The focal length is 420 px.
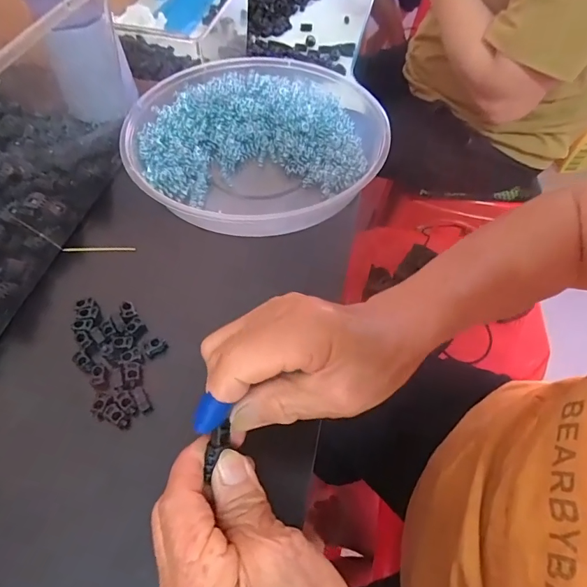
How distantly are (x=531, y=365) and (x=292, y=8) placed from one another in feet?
2.461

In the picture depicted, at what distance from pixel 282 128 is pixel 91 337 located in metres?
0.265

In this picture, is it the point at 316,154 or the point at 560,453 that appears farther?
the point at 316,154

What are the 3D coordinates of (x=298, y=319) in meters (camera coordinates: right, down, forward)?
(0.002, 0.012, 0.192)

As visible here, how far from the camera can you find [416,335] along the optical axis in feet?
0.740

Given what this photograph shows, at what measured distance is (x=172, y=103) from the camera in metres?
0.409

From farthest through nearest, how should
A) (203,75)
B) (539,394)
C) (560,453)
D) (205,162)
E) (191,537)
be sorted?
(203,75), (205,162), (539,394), (560,453), (191,537)

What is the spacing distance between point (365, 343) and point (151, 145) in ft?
0.972

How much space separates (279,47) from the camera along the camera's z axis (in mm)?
724

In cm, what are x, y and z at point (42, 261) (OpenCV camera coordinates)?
(-19.3, -2.5, 32.4)

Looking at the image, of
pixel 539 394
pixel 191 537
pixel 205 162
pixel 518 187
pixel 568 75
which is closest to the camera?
pixel 191 537

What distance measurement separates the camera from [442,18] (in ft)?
1.954

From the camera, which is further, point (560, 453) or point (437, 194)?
point (437, 194)

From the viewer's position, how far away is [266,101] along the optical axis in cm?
42.2

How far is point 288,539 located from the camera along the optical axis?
179 mm

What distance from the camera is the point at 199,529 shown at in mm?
174

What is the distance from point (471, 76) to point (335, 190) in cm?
31.8

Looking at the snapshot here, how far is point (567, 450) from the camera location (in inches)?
9.20

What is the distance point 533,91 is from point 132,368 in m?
0.577

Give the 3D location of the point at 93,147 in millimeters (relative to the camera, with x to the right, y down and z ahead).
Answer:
(-184, -134, 387)

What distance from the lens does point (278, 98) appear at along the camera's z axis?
42.3 cm

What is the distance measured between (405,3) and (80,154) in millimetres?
1576

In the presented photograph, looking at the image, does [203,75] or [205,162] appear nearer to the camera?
[205,162]
